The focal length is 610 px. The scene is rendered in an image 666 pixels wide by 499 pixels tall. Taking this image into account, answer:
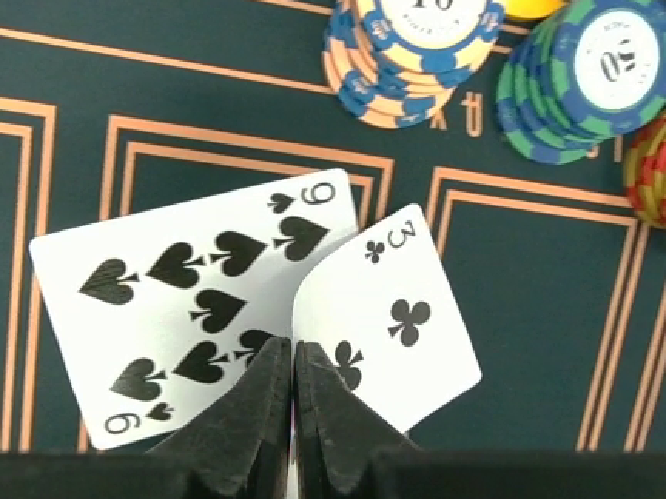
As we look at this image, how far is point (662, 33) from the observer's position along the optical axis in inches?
6.85

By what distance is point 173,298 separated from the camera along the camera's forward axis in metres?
0.166

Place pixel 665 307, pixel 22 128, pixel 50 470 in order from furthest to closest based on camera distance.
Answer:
pixel 665 307 > pixel 22 128 > pixel 50 470

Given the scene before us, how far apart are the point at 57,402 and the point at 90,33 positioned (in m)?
0.099

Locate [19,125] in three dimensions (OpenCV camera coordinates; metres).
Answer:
(-0.079, -0.031, 0.150)

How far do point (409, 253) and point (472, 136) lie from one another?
0.039 meters

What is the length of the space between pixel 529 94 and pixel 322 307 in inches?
3.31

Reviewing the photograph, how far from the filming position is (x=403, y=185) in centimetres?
17.9

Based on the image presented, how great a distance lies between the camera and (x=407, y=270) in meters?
0.179

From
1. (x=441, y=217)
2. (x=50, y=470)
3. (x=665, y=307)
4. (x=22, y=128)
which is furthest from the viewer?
(x=665, y=307)

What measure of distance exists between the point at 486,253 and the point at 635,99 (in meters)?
0.059

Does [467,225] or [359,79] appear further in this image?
[467,225]

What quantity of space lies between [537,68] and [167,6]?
0.331 feet

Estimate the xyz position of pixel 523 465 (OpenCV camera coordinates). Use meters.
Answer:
(0.011, 0.012, 0.034)

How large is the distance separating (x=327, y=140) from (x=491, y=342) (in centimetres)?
8.3

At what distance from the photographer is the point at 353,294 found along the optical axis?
0.565 feet

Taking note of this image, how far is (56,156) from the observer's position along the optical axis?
0.154m

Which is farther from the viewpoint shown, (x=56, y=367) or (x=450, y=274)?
(x=450, y=274)

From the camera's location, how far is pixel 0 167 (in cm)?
15.0

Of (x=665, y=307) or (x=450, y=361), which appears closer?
(x=450, y=361)

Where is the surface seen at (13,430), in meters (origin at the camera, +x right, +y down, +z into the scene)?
(-0.088, 0.050, 0.160)

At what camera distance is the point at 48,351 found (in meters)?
0.160

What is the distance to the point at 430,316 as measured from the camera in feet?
0.602
